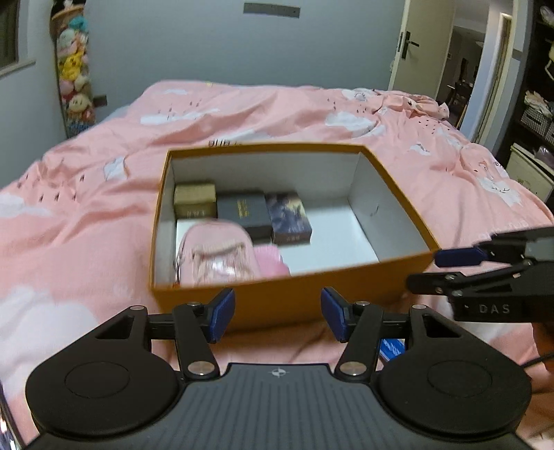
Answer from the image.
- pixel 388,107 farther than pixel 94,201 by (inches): 26
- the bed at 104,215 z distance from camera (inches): 11
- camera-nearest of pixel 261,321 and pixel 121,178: pixel 261,321
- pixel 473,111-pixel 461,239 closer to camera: pixel 461,239
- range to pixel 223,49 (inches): 60
